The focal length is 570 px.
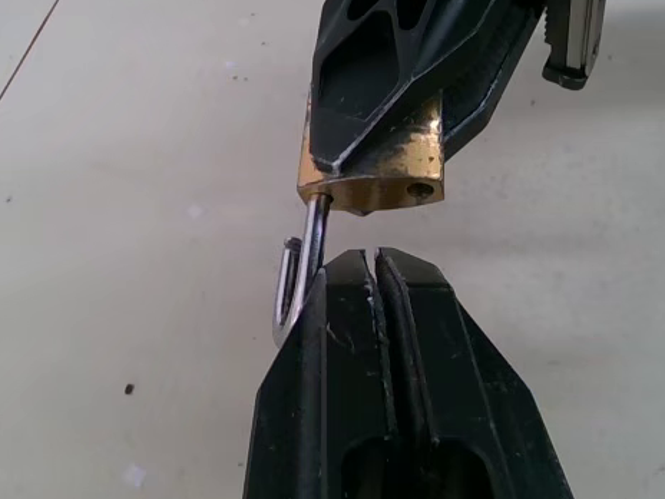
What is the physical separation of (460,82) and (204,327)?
0.382 ft

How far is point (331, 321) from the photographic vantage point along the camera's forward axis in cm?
7.4

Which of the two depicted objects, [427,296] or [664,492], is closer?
[427,296]

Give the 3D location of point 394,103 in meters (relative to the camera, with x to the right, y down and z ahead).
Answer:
(0.010, -0.023, 0.087)

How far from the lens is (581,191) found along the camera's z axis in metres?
0.22

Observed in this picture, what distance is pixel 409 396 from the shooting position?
64 millimetres

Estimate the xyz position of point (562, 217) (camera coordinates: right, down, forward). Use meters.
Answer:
(0.084, -0.012, 0.208)

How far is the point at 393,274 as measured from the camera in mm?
87

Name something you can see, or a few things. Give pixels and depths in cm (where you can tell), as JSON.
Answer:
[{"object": "small brass padlock", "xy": [376, 178], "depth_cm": 9.2}, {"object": "thin silvery shackle", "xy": [285, 288]}]

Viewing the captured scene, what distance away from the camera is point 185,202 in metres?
0.21

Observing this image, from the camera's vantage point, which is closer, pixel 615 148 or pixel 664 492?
pixel 664 492

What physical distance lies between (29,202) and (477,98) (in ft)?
0.59

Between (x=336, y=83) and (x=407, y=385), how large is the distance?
0.05 m

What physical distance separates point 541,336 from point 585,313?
0.02 metres

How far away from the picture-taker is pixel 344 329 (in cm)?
7.2

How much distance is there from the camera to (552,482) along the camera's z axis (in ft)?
0.19

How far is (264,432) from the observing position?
0.203ft
